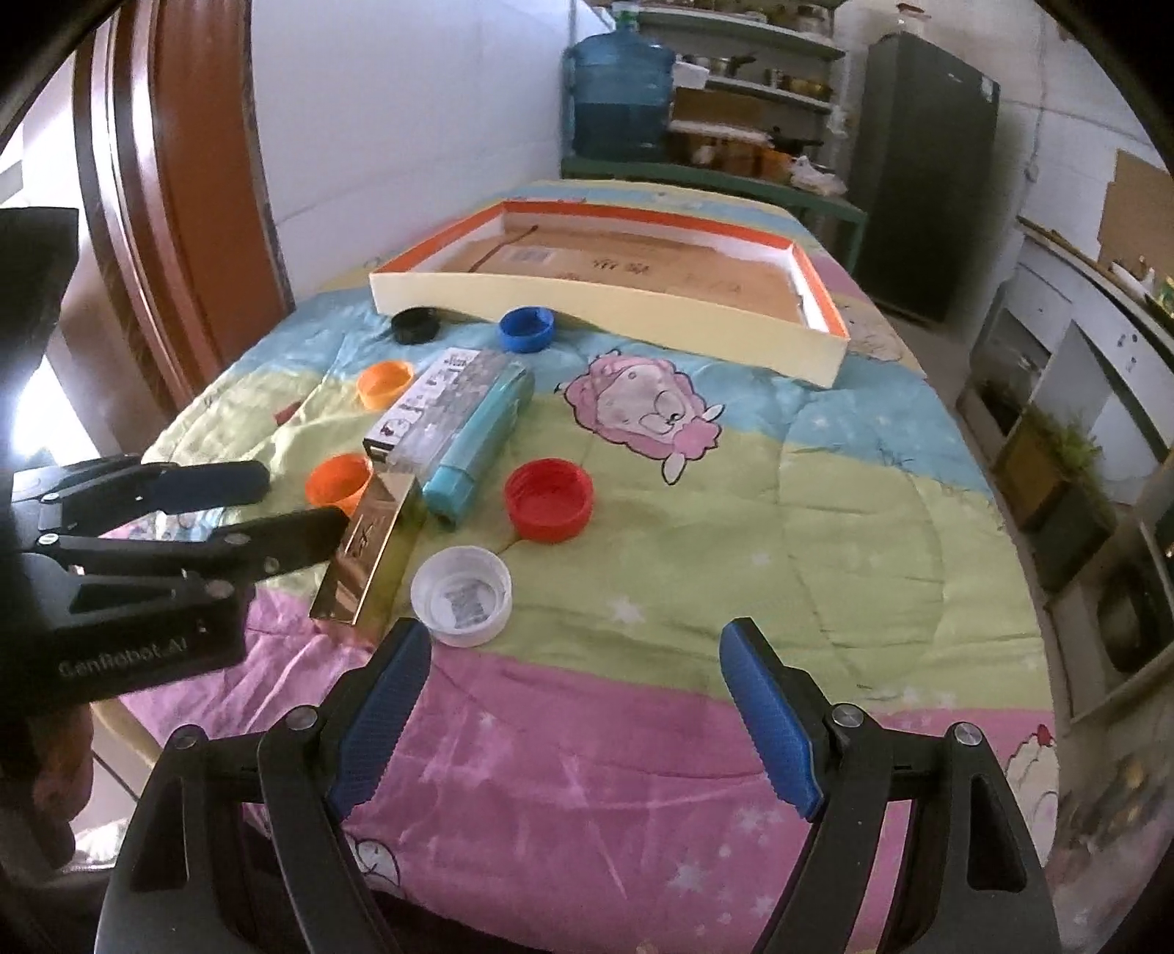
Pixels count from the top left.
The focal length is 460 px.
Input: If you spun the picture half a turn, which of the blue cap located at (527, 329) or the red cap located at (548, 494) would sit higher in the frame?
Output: The red cap
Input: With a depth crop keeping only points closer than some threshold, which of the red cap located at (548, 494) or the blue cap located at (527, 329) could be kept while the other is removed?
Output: The red cap
